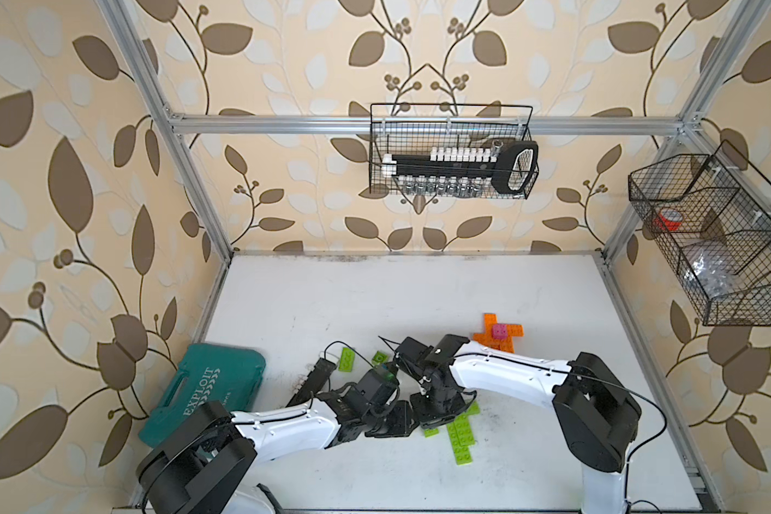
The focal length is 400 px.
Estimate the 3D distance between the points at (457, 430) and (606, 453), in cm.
42.2
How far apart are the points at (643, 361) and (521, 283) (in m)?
0.360
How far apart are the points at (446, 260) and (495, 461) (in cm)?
59.3
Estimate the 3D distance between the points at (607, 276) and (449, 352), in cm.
79.3
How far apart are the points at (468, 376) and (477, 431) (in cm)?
32.8
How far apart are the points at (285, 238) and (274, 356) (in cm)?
38.6
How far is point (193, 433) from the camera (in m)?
0.466
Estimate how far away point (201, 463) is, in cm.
48.6
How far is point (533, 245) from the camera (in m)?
1.248
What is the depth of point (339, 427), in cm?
61.6
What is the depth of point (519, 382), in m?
0.548
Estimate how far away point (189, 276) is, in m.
1.067
